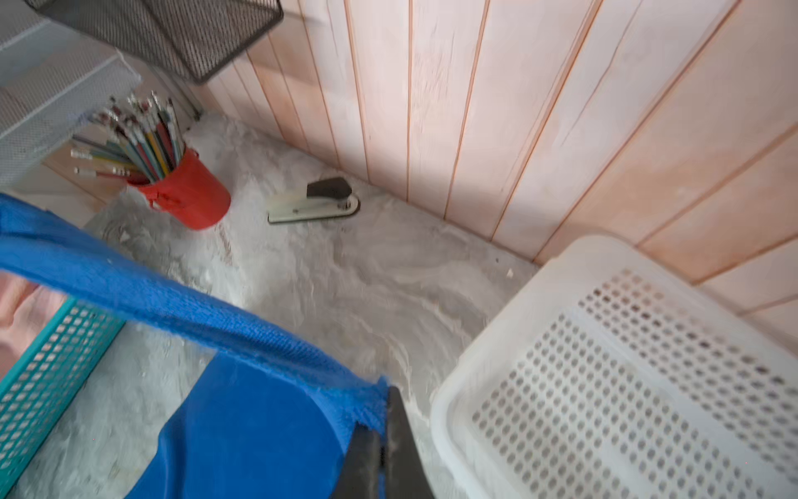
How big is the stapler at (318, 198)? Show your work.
Real size ≈ 14.2 cm
Opposite edges: (266, 204), (354, 195)
Size in the image = √((354 − 266)² + (204 − 195)²) = 88 px
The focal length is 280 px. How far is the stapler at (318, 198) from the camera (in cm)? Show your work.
Depth = focal length × real size / size in the image = 280 × 14.2 / 88 = 45.2 cm
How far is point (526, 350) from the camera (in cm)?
34.5
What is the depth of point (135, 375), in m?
0.39
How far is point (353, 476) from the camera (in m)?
0.06
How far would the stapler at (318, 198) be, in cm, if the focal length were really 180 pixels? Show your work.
Depth = focal length × real size / size in the image = 180 × 14.2 / 88 = 29.0 cm
